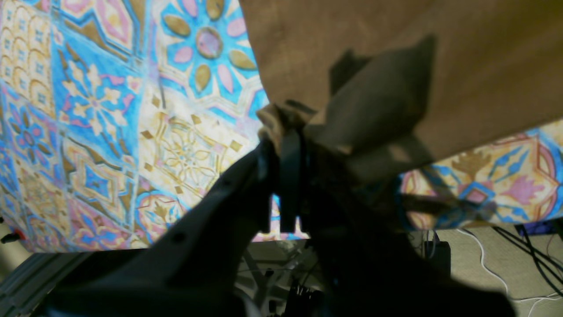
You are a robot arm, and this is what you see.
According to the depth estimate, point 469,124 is 11.3 cm from the camera.
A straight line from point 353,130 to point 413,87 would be 3.3 cm long.
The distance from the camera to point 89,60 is 17.7 cm.
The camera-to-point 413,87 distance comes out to 11.0 cm.
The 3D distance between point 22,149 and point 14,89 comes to 7.9 cm.
